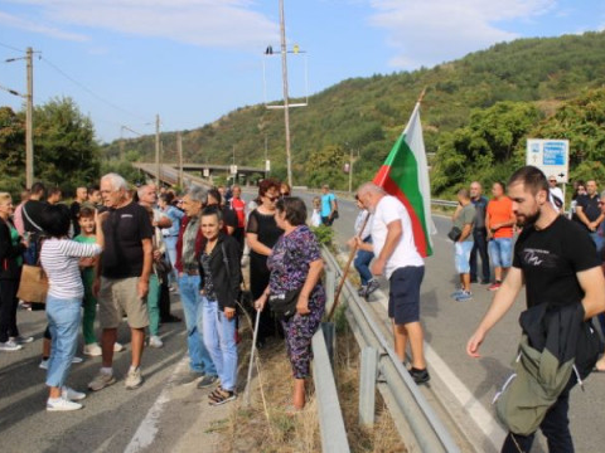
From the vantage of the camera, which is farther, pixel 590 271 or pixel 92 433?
pixel 92 433

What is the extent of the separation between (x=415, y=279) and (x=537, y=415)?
2384mm

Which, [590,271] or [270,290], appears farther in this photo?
[270,290]

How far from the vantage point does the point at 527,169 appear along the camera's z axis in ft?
10.3

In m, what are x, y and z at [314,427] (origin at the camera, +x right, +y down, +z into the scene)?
(0.08, 1.37, 4.08)

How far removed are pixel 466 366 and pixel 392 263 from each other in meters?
1.41

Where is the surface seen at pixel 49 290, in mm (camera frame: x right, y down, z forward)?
(-2158, 545, 5239)

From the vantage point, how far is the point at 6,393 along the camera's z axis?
18.1 feet

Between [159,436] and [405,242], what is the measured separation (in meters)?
2.58

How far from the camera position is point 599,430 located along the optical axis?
422 centimetres

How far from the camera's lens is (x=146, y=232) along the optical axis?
5714mm

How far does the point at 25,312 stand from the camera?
896 centimetres

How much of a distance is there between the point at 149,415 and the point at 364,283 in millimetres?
5165

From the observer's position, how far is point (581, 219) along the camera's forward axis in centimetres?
1083

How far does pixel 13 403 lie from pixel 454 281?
750 centimetres

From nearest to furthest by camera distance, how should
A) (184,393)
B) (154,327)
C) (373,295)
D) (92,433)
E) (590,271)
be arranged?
1. (590,271)
2. (92,433)
3. (184,393)
4. (154,327)
5. (373,295)

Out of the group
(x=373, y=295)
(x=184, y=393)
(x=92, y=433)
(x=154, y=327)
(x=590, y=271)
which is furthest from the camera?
(x=373, y=295)

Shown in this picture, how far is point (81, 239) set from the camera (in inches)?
243

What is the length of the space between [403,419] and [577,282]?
3.86 feet

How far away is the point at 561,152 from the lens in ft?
70.7

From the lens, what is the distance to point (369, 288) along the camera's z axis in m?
9.09

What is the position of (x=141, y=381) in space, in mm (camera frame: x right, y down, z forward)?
(-1516, 1473, 5745)
